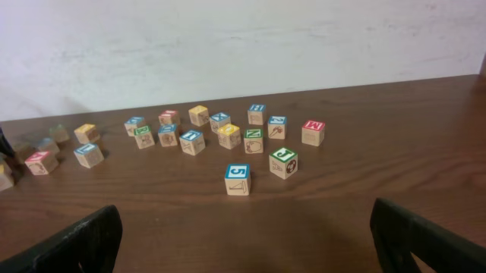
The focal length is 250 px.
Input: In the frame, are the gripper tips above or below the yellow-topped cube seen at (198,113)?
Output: In the frame, the gripper tips are below the yellow-topped cube seen at (198,113).
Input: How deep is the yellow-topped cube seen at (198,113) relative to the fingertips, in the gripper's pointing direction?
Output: 15.7 inches from the fingertips.
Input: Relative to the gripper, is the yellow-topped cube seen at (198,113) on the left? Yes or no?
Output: yes
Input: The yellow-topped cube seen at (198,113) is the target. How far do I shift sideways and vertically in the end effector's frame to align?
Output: Shift 3.4 inches left and 3.7 inches down.
